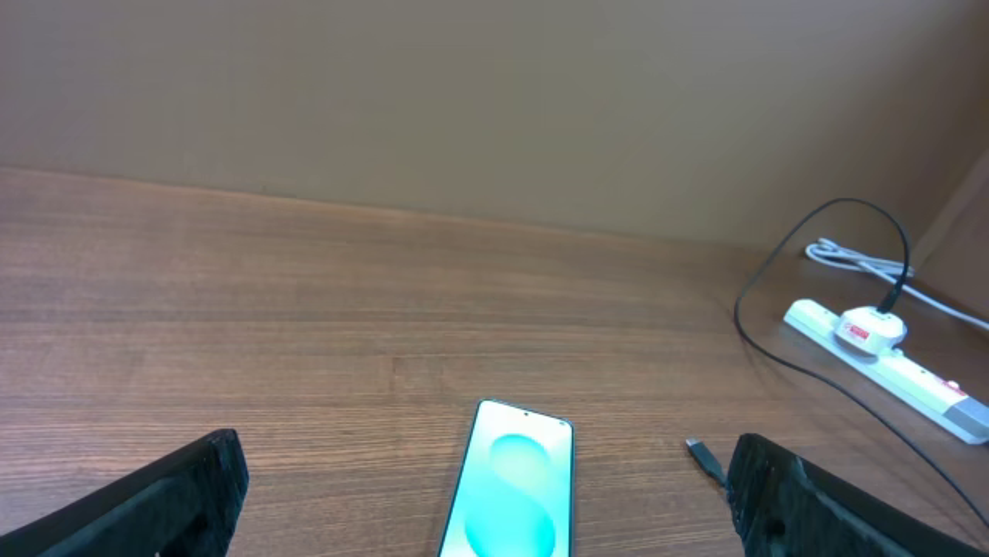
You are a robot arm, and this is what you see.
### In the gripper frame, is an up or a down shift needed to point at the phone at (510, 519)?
down

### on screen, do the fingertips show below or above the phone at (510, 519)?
above

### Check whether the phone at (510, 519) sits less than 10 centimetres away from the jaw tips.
no

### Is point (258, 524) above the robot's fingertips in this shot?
no

